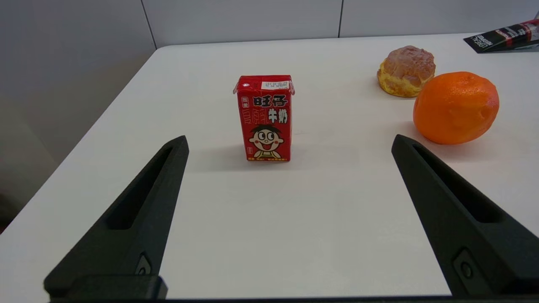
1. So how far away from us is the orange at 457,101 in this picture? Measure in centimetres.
26.1 cm
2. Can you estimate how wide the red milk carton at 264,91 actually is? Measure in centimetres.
4.9 cm
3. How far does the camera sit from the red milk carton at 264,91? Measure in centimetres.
24.3 cm
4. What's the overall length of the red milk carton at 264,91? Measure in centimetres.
8.8 cm
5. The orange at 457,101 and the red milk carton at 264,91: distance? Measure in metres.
0.187 m
